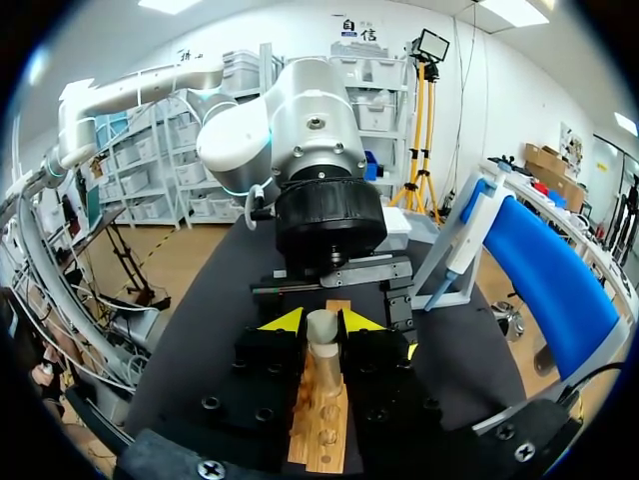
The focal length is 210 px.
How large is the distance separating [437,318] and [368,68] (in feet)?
5.870

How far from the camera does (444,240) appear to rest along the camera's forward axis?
290 mm

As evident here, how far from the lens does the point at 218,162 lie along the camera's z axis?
0.220 m

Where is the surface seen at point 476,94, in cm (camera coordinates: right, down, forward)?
(181.3, -164.8, 157.4)

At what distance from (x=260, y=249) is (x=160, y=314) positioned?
0.845 m

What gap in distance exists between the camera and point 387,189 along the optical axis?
7.363 feet

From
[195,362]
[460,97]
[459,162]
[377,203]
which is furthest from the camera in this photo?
[459,162]

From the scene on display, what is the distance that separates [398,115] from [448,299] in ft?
6.285

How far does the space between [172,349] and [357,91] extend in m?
2.134

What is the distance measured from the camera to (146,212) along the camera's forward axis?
85.62 inches

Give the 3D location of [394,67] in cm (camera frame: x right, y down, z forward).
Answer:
(56.6, -132.0, 121.6)

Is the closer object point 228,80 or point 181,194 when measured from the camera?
point 228,80

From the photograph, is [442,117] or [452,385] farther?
[442,117]

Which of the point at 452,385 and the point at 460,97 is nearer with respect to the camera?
the point at 452,385

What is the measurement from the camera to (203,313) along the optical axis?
365 mm

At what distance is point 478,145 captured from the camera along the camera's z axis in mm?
1907

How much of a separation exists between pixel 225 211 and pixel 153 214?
1.318 meters

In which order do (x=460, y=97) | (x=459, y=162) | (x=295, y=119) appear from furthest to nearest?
(x=459, y=162)
(x=460, y=97)
(x=295, y=119)

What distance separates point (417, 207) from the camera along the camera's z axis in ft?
5.904

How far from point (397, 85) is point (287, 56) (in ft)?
4.001

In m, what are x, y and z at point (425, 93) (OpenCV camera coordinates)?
(1.065, -1.461, 1.648)

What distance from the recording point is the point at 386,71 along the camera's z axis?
4.115 feet

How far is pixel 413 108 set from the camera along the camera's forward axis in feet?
4.390
